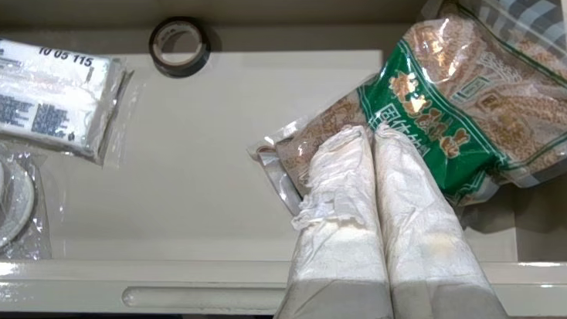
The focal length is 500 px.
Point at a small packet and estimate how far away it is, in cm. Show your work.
Position in the image: (32, 92)
Endpoints: (11, 135), (33, 46)
Span in the image = √((33 - 11)² + (135 - 46)²) = 92 px
Actual span ≈ 9.2 cm
Distance from the camera = focal length · actual span / span in the image = 500 · 9.2 / 92 = 50.0 cm
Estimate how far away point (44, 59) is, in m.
0.490
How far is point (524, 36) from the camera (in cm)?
38.0
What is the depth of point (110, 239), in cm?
49.7
